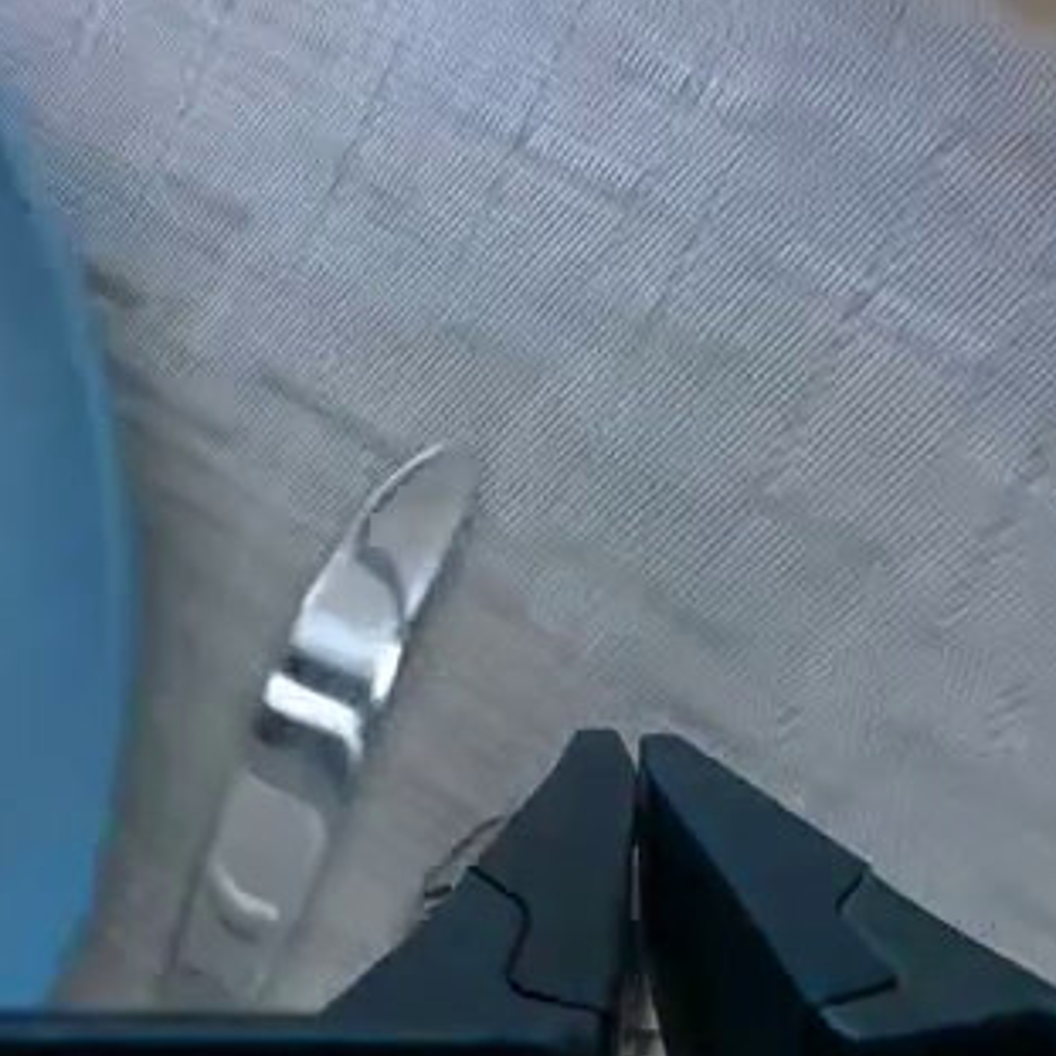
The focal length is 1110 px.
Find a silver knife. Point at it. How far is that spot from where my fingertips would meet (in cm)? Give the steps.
Where the fingertips would meet: pixel (662, 799), depth ≈ 10.9 cm
Silver knife: pixel (331, 687), depth ≈ 17.4 cm
Forward = object depth - fingertip depth = 17.4 - 10.9 = 6.5 cm
Right of the fingertips ≈ -4.6 cm
Down from the fingertips ≈ -0.6 cm
Total distance = sqrt(forward^2 + right^2 + down^2) = sqrt(6.5^2 + (-4.6)^2 + (-0.6)^2) = 8.0 cm
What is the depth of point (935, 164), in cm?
14.9
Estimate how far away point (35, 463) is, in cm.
18.7
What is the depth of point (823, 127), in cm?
15.2
